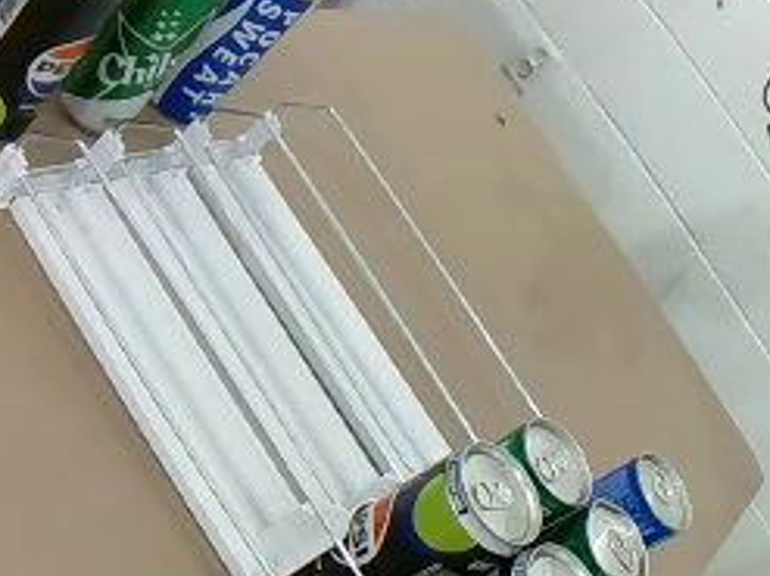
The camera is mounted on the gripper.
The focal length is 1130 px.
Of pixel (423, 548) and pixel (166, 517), pixel (423, 548) is higher.
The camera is 43.0 cm above the table.
